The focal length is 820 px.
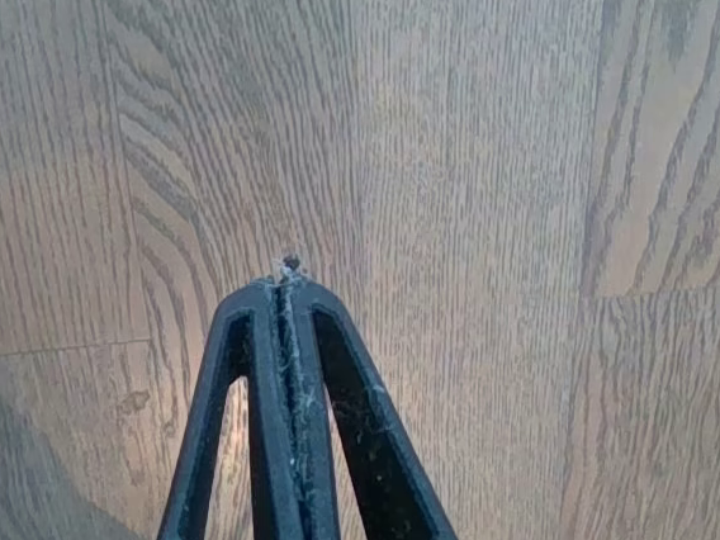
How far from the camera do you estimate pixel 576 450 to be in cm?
52.6

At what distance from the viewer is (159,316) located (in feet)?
1.510

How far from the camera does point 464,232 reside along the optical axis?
0.472 meters

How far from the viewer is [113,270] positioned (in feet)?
1.468

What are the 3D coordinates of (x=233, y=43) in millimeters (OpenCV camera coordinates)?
(-66, -115, 422)

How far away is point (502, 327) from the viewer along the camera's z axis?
49.2 cm

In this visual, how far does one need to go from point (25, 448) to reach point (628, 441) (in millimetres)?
374

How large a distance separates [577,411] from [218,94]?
28.5cm

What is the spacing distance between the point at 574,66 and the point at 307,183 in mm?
148

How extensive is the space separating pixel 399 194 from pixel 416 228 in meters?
0.022

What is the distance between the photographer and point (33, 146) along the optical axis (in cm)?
41.9

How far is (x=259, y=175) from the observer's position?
0.445 metres

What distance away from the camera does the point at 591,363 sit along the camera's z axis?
1.670 ft

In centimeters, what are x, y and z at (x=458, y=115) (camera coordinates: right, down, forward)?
(4.8, -7.9, 45.2)

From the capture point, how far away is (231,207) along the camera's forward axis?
0.447 metres

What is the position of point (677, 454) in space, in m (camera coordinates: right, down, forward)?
(0.193, 0.117, 0.539)

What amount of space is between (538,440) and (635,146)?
0.180 metres

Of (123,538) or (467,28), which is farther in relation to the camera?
(123,538)

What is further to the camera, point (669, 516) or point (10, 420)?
point (669, 516)

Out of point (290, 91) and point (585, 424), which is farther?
point (585, 424)

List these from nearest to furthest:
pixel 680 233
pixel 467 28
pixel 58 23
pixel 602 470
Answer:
pixel 58 23 < pixel 467 28 < pixel 680 233 < pixel 602 470

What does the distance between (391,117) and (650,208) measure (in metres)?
0.154

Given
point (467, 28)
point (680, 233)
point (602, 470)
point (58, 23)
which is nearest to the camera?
point (58, 23)
